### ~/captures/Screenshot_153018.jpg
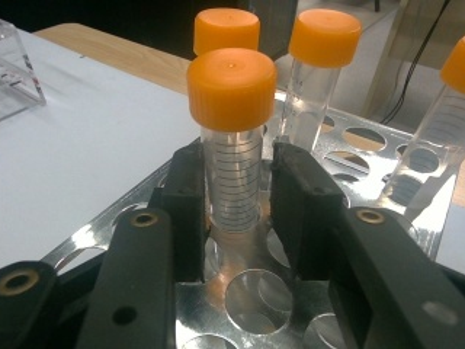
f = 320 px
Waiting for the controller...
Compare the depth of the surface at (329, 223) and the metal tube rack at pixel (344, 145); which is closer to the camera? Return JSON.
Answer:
{"answer": "surface at (329, 223)"}
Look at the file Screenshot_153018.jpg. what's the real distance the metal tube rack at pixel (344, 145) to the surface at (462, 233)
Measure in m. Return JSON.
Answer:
{"answer_m": 0.13}
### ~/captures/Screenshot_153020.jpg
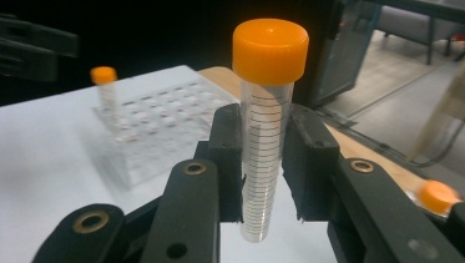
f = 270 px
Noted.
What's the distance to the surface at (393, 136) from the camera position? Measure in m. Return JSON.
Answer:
{"answer_m": 1.66}
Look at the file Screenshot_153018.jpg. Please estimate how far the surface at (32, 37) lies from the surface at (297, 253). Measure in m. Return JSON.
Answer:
{"answer_m": 0.51}
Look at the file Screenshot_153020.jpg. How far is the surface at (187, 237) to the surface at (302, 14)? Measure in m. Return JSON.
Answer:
{"answer_m": 1.43}
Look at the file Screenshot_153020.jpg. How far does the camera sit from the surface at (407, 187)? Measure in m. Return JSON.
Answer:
{"answer_m": 0.37}
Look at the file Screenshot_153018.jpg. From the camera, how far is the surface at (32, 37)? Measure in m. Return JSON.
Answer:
{"answer_m": 0.43}
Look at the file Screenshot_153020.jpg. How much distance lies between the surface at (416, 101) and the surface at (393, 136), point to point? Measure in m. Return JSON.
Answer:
{"answer_m": 0.66}
